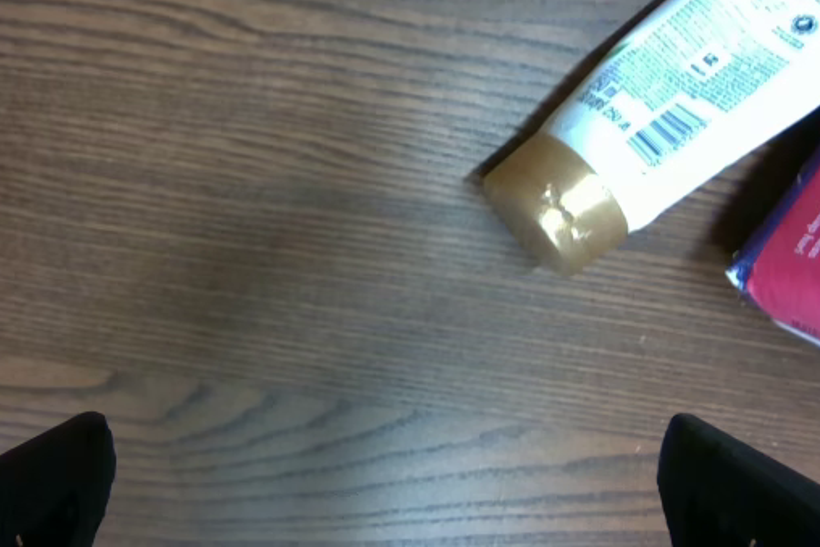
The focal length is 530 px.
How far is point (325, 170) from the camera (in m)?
0.216
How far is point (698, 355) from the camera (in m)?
0.224
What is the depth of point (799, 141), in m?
0.208
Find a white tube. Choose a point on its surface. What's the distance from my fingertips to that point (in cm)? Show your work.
Where the fingertips would meet: at (372, 443), depth ≈ 9.5 cm
White tube: at (667, 102), depth ≈ 17.0 cm
Ahead = object depth − fingertip depth = 17.0 − 9.5 = 7.5 cm
Right of the fingertips ≈ 9.6 cm
Down from the fingertips ≈ -8.5 cm
Total distance = √(ahead² + right² + down²) = √(7.5² + 9.6² + (-8.5)²) = 14.9 cm
